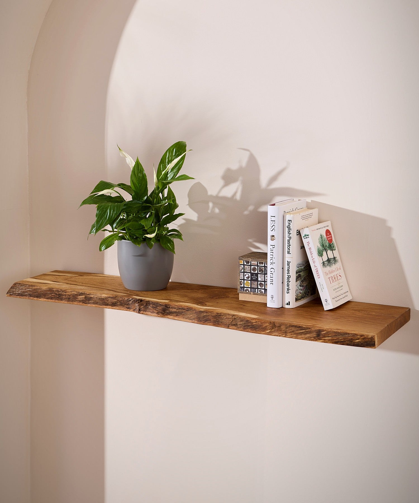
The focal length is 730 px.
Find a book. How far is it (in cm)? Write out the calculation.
Pixel: (278, 247)
Edges: (270, 306), (283, 200)
Span in the image = √((283 − 270)² + (306 − 200)²) = 107 px
Actual span ≈ 24.4 cm
Depth = focal length × actual span ÷ span in the image = 730 × 24.4 ÷ 107 = 166.5 cm
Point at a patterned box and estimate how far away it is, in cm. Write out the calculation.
Pixel: (253, 276)
Edges: (252, 300), (253, 251)
Span in the image = √((253 − 252)² + (300 − 251)²) = 49 px
Actual span ≈ 11.6 cm
Depth = focal length × actual span ÷ span in the image = 730 × 11.6 ÷ 49 = 172.8 cm
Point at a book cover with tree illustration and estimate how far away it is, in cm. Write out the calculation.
Pixel: (297, 259)
Edges: (295, 306), (299, 210)
Span in the image = √((299 − 295)² + (306 − 210)²) = 96 px
Actual span ≈ 22.1 cm
Depth = focal length × actual span ÷ span in the image = 730 × 22.1 ÷ 96 = 168.1 cm
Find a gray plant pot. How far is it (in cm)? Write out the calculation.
Pixel: (144, 266)
Edges: (118, 257), (171, 274)
Span in the image = √((171 − 118)² + (274 − 257)²) = 56 px
Actual span ≈ 14.0 cm
Depth = focal length × actual span ÷ span in the image = 730 × 14.0 ÷ 56 = 182.5 cm
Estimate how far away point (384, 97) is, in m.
1.672
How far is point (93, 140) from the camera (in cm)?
204.4
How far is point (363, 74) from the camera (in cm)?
168.9
